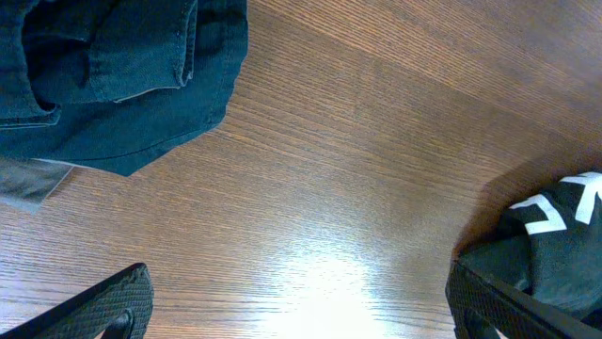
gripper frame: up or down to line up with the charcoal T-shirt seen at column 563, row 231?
Down.

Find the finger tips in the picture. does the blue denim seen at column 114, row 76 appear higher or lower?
Higher.

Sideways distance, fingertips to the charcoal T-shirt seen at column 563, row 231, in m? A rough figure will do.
0.28 m to the right.

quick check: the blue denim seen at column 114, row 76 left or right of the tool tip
Left.

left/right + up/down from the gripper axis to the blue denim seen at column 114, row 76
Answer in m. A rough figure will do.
0.08 m to the left, then 0.05 m up.

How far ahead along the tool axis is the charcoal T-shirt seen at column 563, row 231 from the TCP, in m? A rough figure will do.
Approximately 0.19 m.

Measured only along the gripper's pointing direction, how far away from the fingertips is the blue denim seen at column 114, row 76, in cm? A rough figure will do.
Approximately 6 cm.

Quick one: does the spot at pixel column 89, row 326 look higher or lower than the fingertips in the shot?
Lower.

